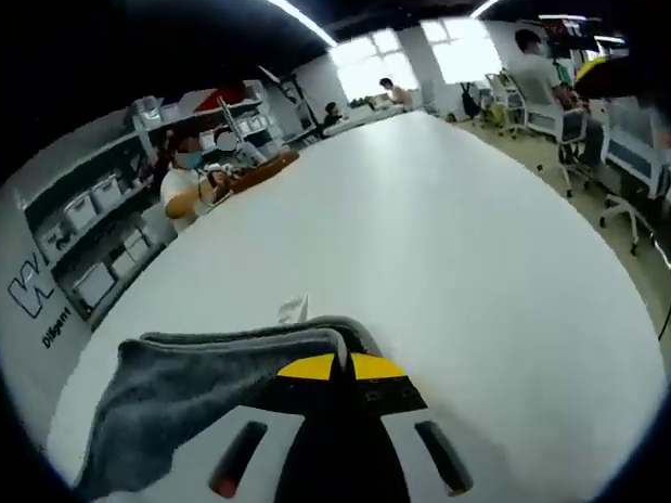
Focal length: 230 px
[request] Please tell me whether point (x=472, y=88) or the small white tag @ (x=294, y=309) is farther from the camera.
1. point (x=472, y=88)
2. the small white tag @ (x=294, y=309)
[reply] 1
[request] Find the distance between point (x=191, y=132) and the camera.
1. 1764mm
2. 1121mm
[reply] 2
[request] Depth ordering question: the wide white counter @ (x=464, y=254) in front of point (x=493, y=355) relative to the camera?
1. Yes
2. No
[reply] 2
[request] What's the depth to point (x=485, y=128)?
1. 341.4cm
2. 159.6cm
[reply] 1
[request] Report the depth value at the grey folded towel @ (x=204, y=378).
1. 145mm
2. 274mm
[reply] 1
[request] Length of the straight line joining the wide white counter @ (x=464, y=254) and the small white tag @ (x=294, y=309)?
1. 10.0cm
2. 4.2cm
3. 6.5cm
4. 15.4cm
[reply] 4
